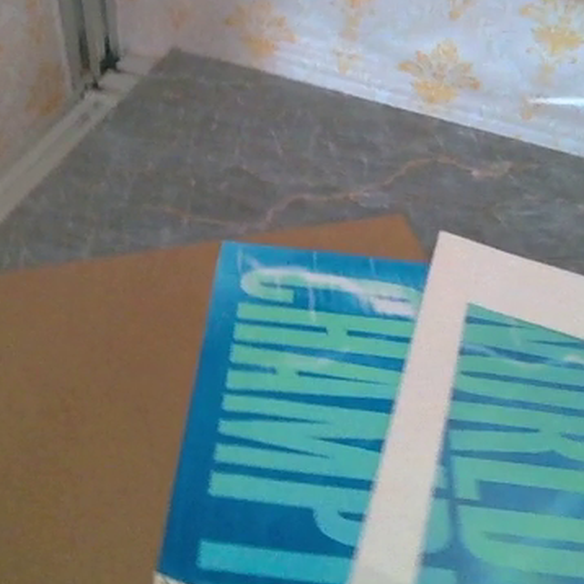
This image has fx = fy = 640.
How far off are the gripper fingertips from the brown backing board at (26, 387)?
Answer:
About 250 millimetres.
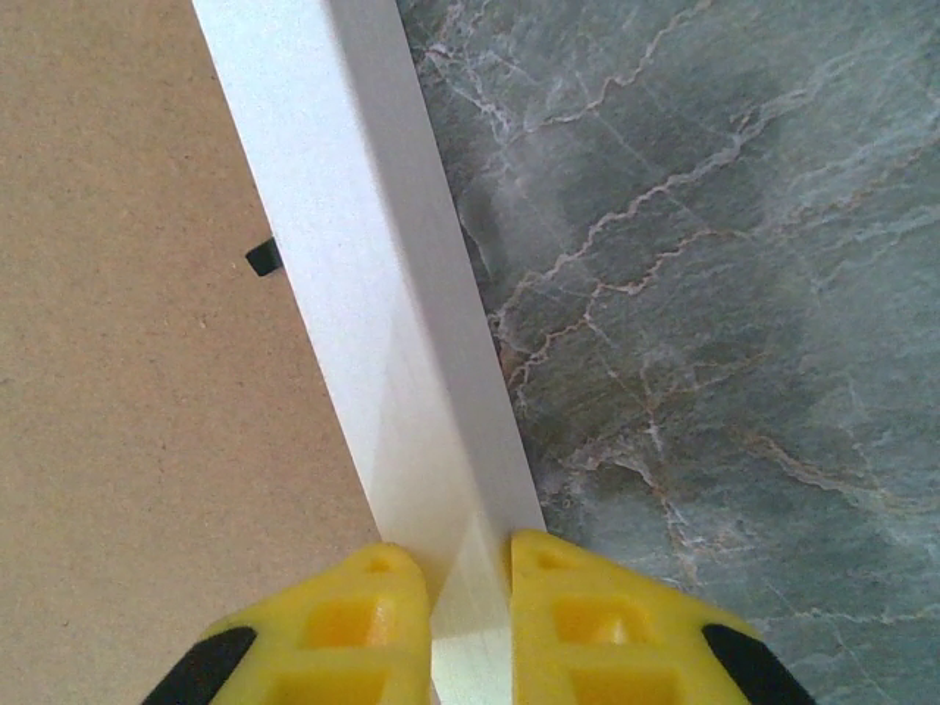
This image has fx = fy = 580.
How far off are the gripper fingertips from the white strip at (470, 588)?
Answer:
About 8 millimetres.
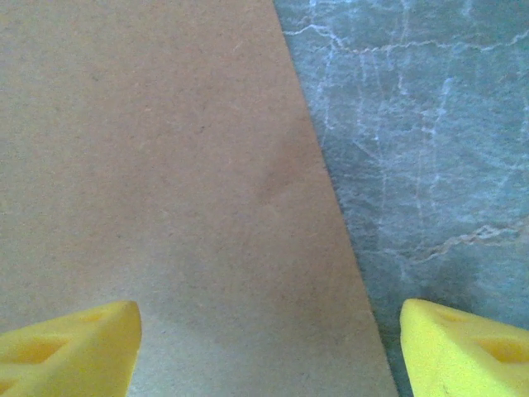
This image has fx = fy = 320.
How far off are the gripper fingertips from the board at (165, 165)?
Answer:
About 57 millimetres.
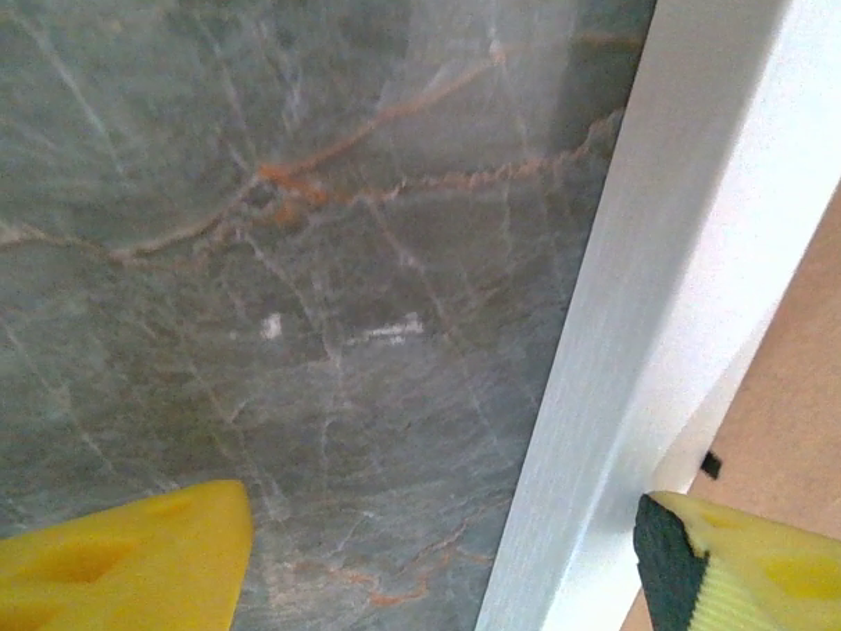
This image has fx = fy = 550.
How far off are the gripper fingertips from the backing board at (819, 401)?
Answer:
About 101 millimetres.
